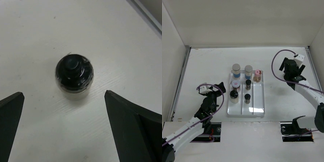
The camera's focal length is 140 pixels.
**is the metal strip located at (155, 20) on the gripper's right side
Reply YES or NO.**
YES

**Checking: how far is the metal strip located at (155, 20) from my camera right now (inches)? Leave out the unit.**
14.1

